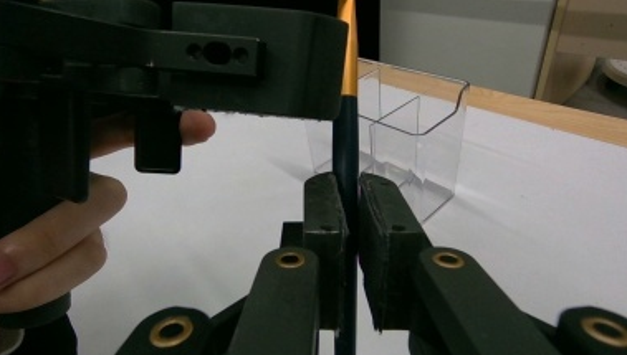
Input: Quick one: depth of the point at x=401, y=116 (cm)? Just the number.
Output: 28.4
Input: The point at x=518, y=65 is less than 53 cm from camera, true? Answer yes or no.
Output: no
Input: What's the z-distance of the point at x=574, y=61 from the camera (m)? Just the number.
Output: 1.416
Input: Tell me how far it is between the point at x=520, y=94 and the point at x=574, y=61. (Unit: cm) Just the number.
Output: 30.0
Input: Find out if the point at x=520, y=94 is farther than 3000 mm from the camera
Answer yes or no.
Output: no
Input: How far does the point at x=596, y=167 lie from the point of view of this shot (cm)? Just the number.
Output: 30.9
